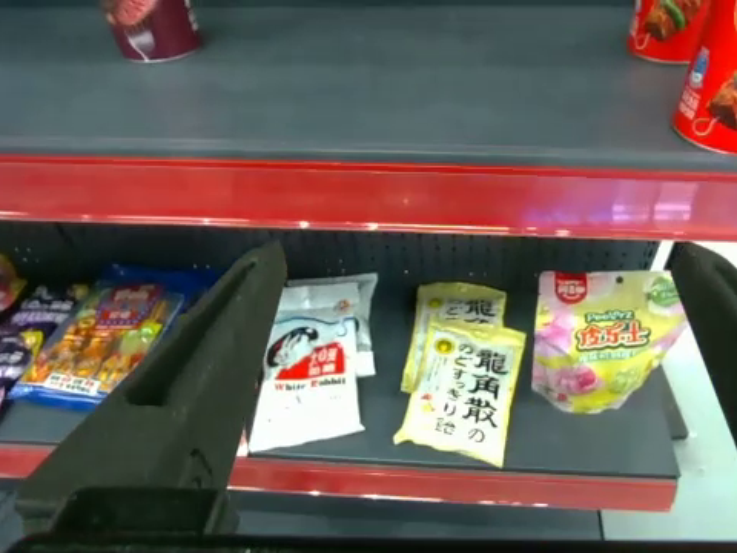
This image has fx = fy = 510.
Input: Verify: width of the pink-and-green packet at pixel (608, 340) > 11 centimeters?
Output: yes
Input: Can you measure the white packet at pixel (309, 377) to the pink-and-green packet at pixel (608, 340) (centimetres)? Round it. Reply in plain English.
Output: Around 37 centimeters, point to point.
